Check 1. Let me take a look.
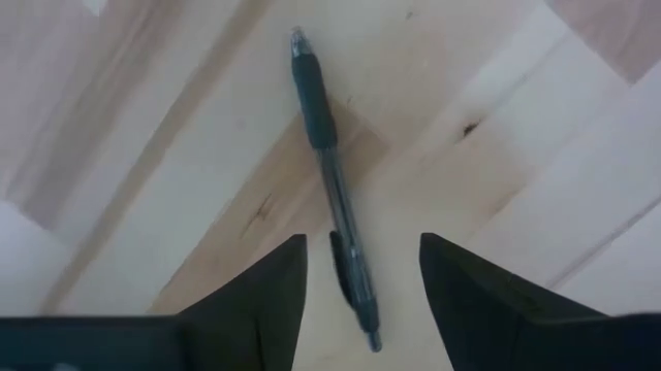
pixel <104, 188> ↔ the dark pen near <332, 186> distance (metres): 0.10
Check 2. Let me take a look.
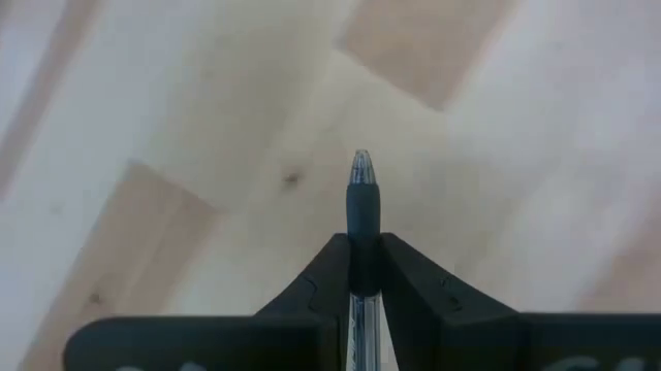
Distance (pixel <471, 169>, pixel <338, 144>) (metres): 0.05
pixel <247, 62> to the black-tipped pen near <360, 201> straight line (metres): 0.07
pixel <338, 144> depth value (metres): 0.13
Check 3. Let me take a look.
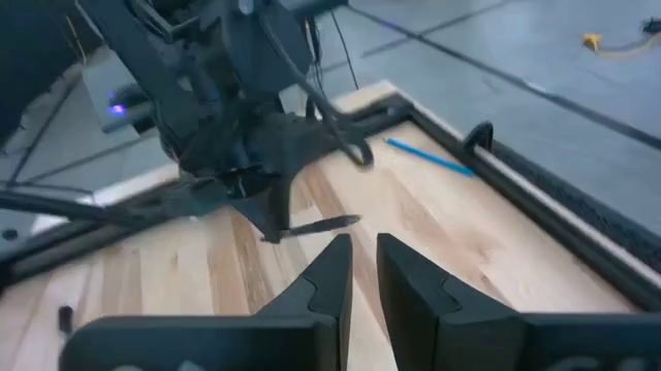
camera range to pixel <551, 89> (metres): 2.07
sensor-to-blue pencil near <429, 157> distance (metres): 0.53
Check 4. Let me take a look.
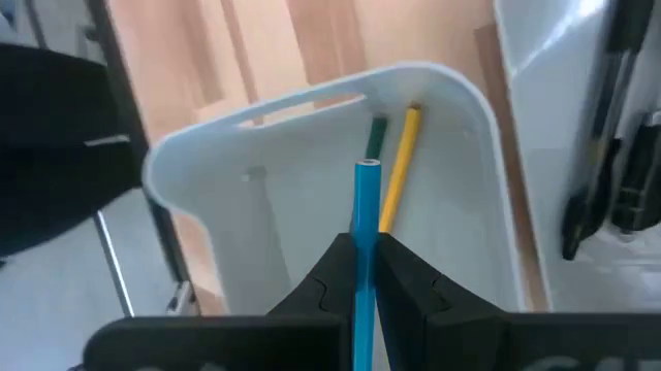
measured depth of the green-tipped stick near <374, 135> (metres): 0.18
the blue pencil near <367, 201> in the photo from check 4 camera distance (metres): 0.09
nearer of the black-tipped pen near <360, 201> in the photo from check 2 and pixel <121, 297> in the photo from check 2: black-tipped pen near <360, 201> in the photo from check 2
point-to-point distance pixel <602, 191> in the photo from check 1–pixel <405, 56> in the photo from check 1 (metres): 0.10
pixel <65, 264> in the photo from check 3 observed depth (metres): 0.53
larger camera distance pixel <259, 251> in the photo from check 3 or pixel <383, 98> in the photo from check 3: pixel <383, 98> in the photo from check 3
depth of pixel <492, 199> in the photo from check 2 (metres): 0.13
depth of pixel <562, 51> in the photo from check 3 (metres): 2.36
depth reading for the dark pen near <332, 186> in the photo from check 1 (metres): 0.14
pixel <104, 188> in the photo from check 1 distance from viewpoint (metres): 0.15
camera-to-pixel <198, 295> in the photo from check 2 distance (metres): 0.13
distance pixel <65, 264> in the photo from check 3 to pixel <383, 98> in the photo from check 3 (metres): 0.62
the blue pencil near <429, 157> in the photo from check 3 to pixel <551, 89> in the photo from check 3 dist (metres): 2.04
